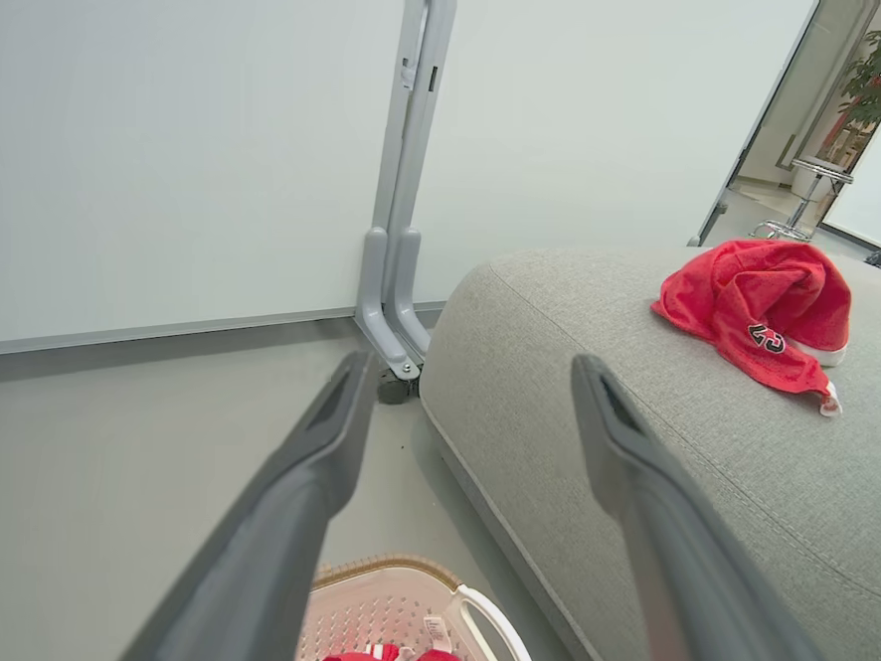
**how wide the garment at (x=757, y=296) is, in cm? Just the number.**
16.1

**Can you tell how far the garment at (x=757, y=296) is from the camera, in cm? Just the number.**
42.3

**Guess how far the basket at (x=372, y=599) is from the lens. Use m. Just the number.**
0.436

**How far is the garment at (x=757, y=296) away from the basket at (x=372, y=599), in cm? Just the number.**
43.6

